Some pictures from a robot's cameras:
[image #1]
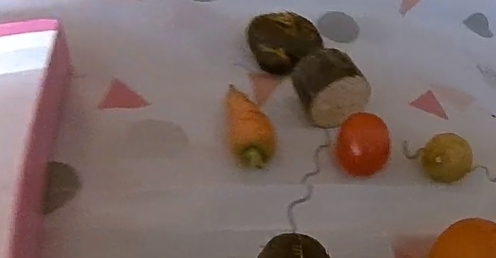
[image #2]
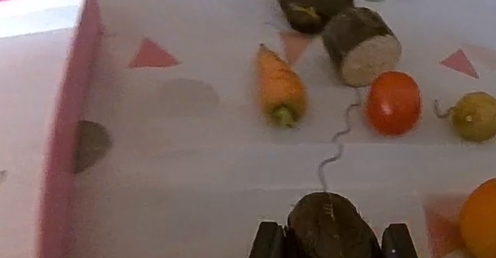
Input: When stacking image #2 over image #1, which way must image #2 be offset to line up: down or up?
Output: down
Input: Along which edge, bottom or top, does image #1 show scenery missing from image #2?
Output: top
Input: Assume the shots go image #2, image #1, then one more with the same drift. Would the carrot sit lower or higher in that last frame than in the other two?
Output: lower
